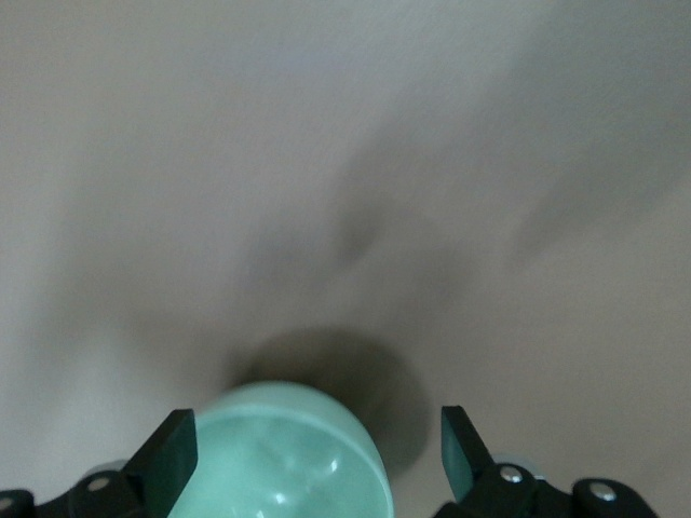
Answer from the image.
How far is the spot at (350, 308) from me, looking through this camera? (Unit: mm) Leave out the unit.
244

In this picture, how far from the camera is the spot at (539, 474)? (Unit: mm) Leave out the unit.
267

How far does the camera sit from the spot at (531, 248)? (Unit: mm) Leave out the unit.
225

If I'm looking through this camera, how far away is the spot at (202, 389)? (Unit: mm) Leave out the unit.
269

What distance separates the spot at (299, 82) from the camera? (Unit: mm) Leave out the unit.
209

How far away from the viewer does the spot at (353, 406) sit? (Unit: mm) Leave out the unit.
263

The spot at (632, 296) — depth? (Unit: mm) Leave out the unit.
229

